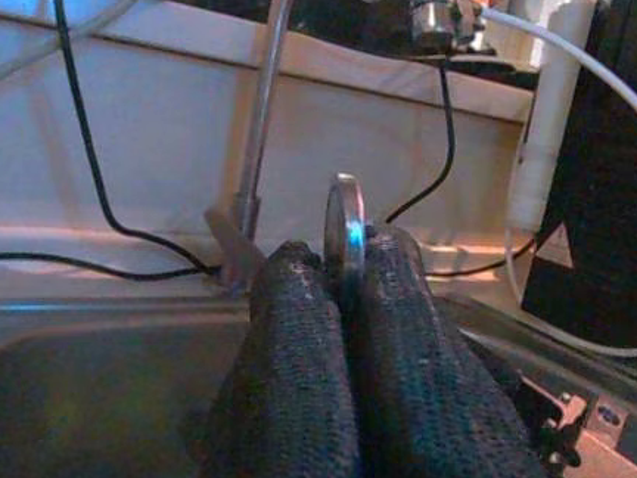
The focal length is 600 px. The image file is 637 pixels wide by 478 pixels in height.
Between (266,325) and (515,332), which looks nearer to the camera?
(266,325)

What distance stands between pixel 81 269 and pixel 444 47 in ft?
1.089

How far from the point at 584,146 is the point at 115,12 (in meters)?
0.434

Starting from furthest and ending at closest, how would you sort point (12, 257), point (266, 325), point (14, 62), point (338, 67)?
1. point (338, 67)
2. point (12, 257)
3. point (14, 62)
4. point (266, 325)

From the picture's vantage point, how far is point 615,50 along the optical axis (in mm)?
529

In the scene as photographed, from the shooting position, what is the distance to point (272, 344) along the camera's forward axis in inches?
2.75

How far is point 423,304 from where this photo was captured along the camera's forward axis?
0.076m

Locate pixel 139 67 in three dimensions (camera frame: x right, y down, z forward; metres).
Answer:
(-0.145, -0.138, 0.473)

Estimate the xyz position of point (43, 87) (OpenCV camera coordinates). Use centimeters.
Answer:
(-20.9, -11.4, 43.9)

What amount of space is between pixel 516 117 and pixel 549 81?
15.7cm

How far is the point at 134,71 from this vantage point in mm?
473

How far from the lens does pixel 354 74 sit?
57.2 centimetres

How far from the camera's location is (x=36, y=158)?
17.91 inches

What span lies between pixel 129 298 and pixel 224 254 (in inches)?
3.29

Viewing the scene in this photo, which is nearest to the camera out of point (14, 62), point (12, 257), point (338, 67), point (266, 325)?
point (266, 325)

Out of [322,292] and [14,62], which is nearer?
[322,292]

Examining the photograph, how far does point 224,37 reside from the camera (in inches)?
19.37

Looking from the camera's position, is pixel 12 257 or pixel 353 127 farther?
pixel 353 127

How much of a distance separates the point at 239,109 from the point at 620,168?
13.56 inches

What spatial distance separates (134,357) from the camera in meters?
0.447

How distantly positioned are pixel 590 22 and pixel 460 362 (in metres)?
0.562

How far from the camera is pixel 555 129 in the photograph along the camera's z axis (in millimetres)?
588

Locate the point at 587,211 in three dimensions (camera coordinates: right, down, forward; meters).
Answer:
(0.253, -0.025, 0.577)
